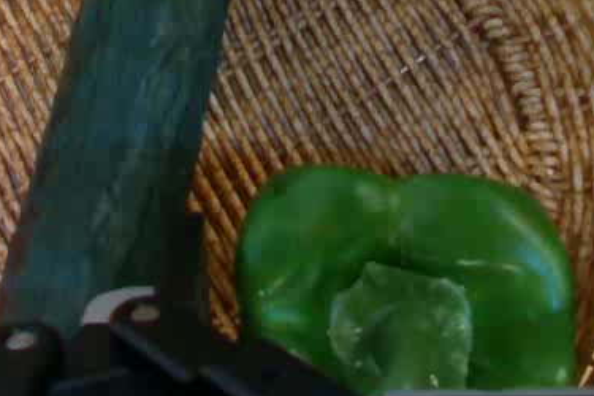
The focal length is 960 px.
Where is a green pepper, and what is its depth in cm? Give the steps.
Location: (477, 235)
Endpoints: (238, 281), (572, 281)
Span in pixels = 572 - 238 = 334 px
Actual span ≈ 6.4 cm
Depth = focal length * actual span / span in pixels = 960 * 6.4 / 334 = 18.4 cm
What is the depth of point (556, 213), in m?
0.248
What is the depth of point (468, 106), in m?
0.261
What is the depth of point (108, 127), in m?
0.223
